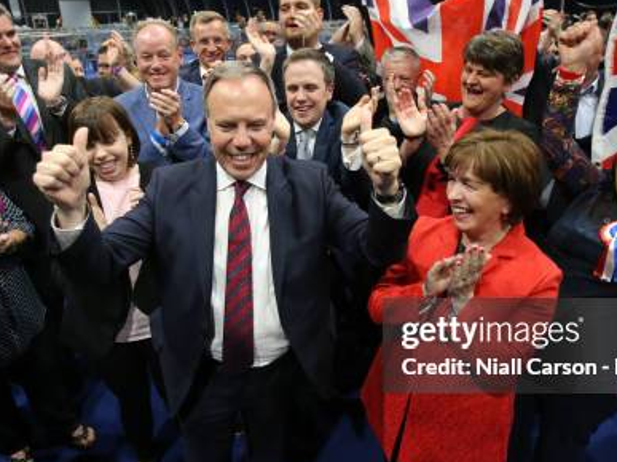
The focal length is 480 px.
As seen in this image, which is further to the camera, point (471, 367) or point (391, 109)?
point (391, 109)

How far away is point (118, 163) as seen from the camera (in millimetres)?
2086

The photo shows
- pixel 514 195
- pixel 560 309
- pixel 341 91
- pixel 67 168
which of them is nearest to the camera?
pixel 67 168

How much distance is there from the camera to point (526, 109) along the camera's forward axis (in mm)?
2869

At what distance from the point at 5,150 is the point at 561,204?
281cm

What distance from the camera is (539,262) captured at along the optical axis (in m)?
1.66

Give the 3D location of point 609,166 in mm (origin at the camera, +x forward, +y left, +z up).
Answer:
(2325, -1414, 300)

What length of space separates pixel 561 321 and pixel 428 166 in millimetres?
913

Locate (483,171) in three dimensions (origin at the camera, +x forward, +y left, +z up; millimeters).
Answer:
(1595, -569, 192)

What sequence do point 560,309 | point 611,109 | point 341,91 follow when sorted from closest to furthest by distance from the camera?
point 560,309 < point 611,109 < point 341,91

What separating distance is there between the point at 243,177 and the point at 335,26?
1550cm

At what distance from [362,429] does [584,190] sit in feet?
5.85

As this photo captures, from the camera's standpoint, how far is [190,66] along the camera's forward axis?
388 centimetres

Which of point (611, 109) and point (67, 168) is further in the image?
point (611, 109)

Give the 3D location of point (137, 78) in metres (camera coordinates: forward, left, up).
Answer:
(4.53, 1.60, 1.42)

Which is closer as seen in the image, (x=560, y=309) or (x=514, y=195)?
(x=514, y=195)

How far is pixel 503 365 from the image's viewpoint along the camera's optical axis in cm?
168

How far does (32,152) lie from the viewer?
2.63m

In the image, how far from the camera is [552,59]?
2.90 m

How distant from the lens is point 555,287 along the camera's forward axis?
1626 millimetres

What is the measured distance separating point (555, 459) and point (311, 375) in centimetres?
116

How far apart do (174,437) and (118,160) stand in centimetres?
171

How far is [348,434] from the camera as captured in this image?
285cm
